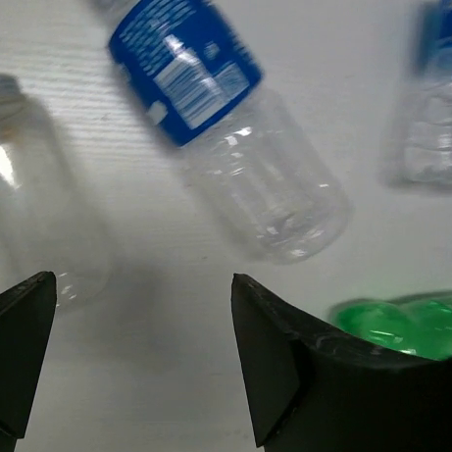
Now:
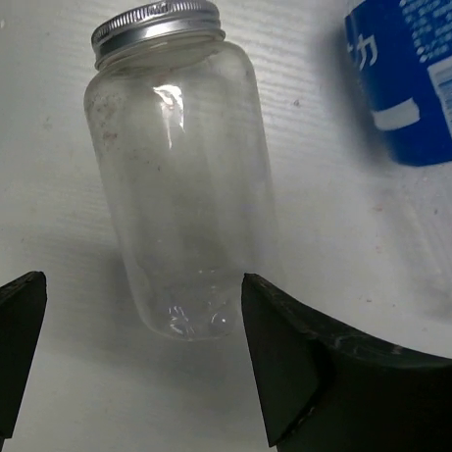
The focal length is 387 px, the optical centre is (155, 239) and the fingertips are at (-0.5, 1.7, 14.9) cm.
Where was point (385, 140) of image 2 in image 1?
[163, 132]
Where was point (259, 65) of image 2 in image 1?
[68, 95]
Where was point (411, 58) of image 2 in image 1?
[143, 74]
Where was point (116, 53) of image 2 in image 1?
out of view
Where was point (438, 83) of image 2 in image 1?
[164, 87]
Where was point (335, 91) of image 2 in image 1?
[130, 104]
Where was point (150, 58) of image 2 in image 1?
out of view
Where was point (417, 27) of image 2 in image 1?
[139, 54]
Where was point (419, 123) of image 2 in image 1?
[168, 115]
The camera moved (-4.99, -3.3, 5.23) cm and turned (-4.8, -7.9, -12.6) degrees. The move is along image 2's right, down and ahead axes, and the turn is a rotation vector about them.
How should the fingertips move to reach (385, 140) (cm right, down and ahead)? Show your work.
In image 1: (163, 132)
Lens distortion: small
Without the rotation = (163, 132) rotated by (4.8, 7.9, 12.6) degrees = (245, 105)
Parallax in x = 245 - 385 = -140 px
Pixels from centre = 245 - 155 = 90 px
Depth = (focal length × move right - pixels from centre × move ahead) / parallax = (387 × (-4.99) - 90 × 5.23) / (-140) = (-1931.13 - 470.7) / (-140) = -2401.83 / (-140) = 17.2 cm
Right of the camera = (x - centre x) × depth / focal length = (385 - 155) × 17.2 / 387 = 10.2 cm
Down from the camera = (y - centre y) × depth / focal length = (140 - 239) × 17.2 / 387 = -4.4 cm
From the fingertips = (right, down, depth) - fingertips = (10.2, -4.4, 17.2) - (-0.5, 1.7, 14.9) = (10.7, -6.1, 2.3) cm
Is that point where the fingertips would close? no
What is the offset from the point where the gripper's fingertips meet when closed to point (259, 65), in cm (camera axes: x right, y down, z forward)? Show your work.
In image 1: (68, 95)
Lens distortion: small
Without the rotation = (68, 95) rotated by (4.8, 7.9, 12.6) degrees = (158, 49)
Parallax in x = 158 - 259 = -101 px
Pixels from centre = 158 - 155 = 3 px
Depth = (focal length × move right - pixels from centre × move ahead) / parallax = (387 × (-4.99) - 3 × 5.23) / (-101) = (-1931.13 - 15.69) / (-101) = -1946.82 / (-101) = 19.3 cm
Right of the camera = (x - centre x) × depth / focal length = (259 - 155) × 19.3 / 387 = 5.2 cm
Down from the camera = (y - centre y) × depth / focal length = (65 - 239) × 19.3 / 387 = -8.7 cm
From the fingertips = (right, down, depth) - fingertips = (5.2, -8.7, 19.3) - (-0.5, 1.7, 14.9) = (5.7, -10.4, 4.4) cm
Is that point where the fingertips would close? no
